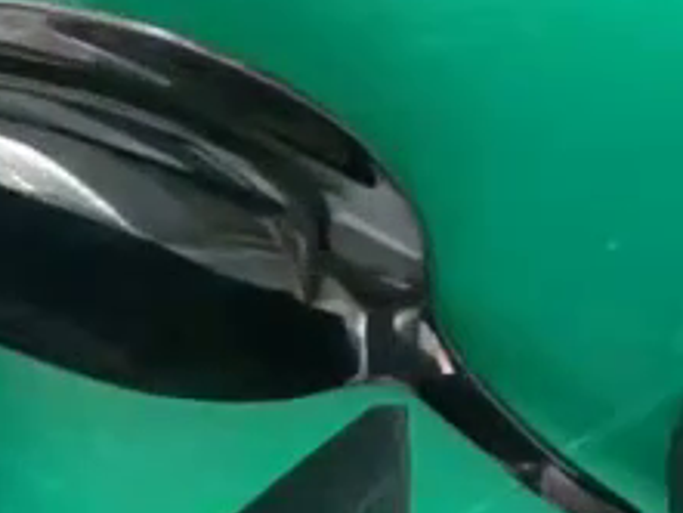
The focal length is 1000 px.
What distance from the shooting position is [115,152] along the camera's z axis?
3.73 inches

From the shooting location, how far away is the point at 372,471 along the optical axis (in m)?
0.087

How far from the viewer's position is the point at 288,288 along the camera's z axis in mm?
98

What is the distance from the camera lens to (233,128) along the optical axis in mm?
96

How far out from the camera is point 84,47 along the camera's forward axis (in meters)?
0.095

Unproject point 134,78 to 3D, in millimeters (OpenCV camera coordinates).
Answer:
(-19, -16, 95)

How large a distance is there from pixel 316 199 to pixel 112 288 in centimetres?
2.1

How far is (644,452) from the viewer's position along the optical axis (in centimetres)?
11.8

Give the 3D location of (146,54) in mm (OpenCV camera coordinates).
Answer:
(-18, -19, 95)

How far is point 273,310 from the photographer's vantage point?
3.88 inches

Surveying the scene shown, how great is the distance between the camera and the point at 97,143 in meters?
0.095

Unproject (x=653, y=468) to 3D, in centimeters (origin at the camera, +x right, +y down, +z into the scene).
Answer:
(3.8, 2.6, 11.8)

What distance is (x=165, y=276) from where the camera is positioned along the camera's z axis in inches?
3.83
